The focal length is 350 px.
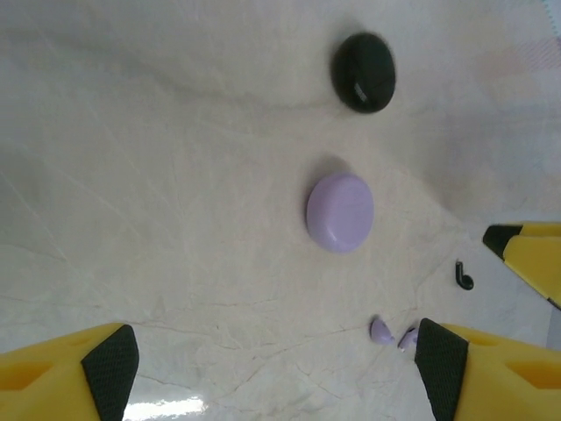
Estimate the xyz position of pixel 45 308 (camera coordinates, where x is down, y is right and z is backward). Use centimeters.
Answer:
(3.6, -8.6, -12.8)

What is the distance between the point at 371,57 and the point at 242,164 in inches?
4.16

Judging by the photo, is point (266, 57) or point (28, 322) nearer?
point (28, 322)

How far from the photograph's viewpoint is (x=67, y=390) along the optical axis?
0.211 ft

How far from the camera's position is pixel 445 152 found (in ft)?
1.026

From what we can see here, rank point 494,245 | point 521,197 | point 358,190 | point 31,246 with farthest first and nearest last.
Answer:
point 521,197 > point 494,245 > point 358,190 > point 31,246

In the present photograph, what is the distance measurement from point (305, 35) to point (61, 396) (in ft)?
0.654

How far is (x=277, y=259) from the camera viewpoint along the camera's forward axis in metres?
0.197

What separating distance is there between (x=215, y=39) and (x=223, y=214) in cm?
8.4

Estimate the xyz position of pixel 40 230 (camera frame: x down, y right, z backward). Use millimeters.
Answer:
(7, -86, -125)

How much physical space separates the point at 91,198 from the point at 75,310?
45 millimetres

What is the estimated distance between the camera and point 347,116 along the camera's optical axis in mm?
225

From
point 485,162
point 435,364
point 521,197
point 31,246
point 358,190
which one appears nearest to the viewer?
point 435,364

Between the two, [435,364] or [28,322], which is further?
[28,322]

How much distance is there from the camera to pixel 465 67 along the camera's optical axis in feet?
1.068

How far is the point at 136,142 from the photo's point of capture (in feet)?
0.472

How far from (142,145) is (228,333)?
103 mm

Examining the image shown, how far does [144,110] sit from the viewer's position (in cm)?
14.5

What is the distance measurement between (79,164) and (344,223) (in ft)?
0.453

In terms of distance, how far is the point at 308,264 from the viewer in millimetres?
213

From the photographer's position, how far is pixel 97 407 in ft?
0.248

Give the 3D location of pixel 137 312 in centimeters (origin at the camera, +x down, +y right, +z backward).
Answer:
(4.4, -6.0, -14.9)

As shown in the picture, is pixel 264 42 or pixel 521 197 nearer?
pixel 264 42
